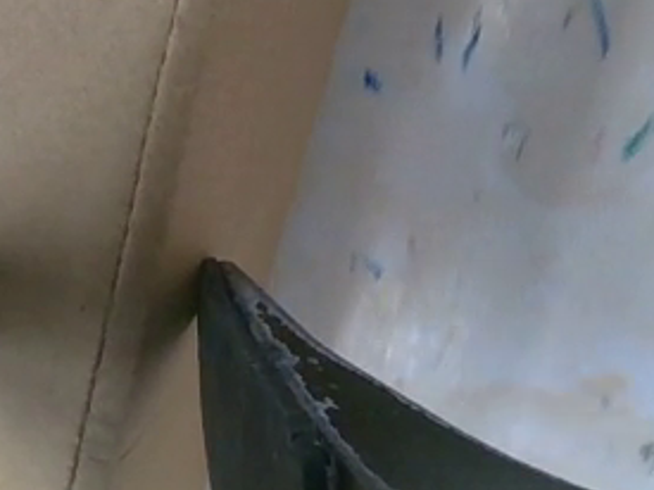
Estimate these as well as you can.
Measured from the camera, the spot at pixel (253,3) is 4.8in away.
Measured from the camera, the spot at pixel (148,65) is 4.5in away.
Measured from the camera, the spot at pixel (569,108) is 7.1in away.
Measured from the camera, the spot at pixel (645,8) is 6.8in away.
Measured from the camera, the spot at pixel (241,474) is 4.5in away.
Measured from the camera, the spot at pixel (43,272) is 5.1in away.
